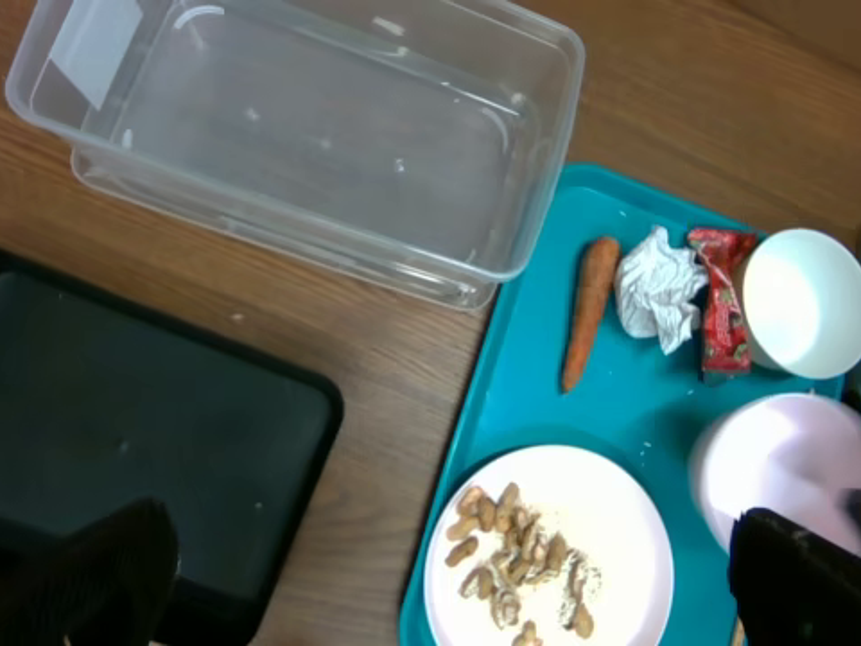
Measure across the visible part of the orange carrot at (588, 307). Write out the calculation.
True span: about 12.2 cm
Opposite edges: (568, 391), (606, 238)
Span in the image = sqrt((606 - 568)^2 + (391 - 238)^2) = 158 px
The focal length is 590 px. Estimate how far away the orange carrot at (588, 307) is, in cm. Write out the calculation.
Distance = focal length * true span / span in the image = 590 * 12.2 / 158 = 45.6 cm
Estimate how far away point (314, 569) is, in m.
0.410
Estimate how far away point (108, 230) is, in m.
0.415
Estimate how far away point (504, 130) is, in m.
0.478
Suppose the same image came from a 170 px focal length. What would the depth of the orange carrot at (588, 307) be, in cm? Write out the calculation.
Distance = focal length * true span / span in the image = 170 * 12.2 / 158 = 13.1 cm
